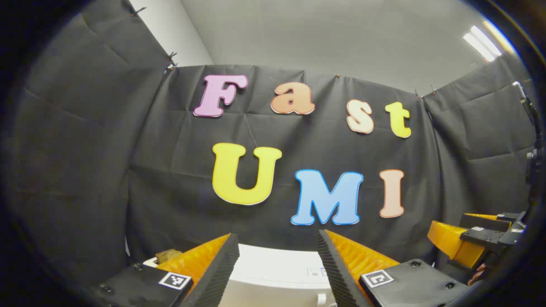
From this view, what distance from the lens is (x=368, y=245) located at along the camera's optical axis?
0.743 meters

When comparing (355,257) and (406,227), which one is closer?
(355,257)

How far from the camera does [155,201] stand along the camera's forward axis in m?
0.773

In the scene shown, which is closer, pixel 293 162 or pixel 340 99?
pixel 293 162

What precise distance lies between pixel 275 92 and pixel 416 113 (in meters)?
1.091

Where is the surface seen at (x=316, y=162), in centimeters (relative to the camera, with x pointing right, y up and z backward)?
(22.7, -5.1, -91.0)

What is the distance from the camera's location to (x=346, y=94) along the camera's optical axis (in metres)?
1.065

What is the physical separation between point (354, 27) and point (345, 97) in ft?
5.331

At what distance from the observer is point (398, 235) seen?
2.397 feet

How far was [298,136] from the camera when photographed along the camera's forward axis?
952 millimetres

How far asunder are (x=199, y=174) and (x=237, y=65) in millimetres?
888

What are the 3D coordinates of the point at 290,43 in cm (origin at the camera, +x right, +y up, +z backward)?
(25.0, 184.8, -218.7)

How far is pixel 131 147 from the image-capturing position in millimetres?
795

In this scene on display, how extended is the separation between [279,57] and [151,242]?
3027mm

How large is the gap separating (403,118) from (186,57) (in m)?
2.832

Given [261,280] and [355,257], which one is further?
[261,280]

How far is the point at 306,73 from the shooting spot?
3.659ft

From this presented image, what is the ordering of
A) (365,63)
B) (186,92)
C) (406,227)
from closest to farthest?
(406,227)
(186,92)
(365,63)

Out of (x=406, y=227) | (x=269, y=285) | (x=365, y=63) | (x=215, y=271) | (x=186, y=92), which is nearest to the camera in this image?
(x=215, y=271)

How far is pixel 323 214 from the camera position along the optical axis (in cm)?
82.1

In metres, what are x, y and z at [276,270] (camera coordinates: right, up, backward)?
(0.007, -0.416, -0.447)

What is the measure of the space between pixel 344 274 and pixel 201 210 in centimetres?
85.8

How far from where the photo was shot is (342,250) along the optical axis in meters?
0.104
